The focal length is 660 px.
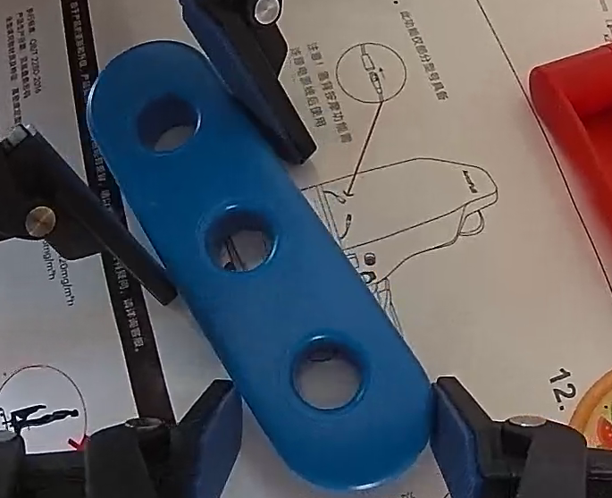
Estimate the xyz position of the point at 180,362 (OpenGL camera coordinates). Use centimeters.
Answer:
(-3.3, -3.0, -17.4)

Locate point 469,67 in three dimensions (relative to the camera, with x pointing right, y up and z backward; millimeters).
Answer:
(49, 55, -195)

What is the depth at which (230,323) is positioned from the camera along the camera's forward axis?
150 mm

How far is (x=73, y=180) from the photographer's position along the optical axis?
13.6 cm

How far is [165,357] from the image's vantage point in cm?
17.5

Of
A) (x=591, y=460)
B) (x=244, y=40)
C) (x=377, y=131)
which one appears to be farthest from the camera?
(x=377, y=131)

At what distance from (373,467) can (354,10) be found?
138mm

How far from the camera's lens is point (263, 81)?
157 mm

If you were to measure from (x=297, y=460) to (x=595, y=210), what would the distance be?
110mm

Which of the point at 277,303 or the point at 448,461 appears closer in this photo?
the point at 448,461

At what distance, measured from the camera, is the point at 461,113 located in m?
0.191

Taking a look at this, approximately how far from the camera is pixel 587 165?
173mm

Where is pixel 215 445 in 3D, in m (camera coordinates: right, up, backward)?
(-0.017, -0.036, -0.120)

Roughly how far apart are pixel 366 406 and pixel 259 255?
5.2 cm

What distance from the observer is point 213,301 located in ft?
0.502

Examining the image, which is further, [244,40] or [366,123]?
[366,123]

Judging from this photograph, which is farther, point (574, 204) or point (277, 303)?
point (574, 204)

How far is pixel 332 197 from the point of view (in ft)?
0.607

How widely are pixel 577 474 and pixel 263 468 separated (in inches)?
3.82

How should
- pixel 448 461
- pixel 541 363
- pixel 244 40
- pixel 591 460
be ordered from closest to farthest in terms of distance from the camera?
pixel 591 460 → pixel 448 461 → pixel 244 40 → pixel 541 363

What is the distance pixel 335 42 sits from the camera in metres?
0.199

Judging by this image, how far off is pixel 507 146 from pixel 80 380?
0.137 m

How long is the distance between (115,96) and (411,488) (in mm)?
126
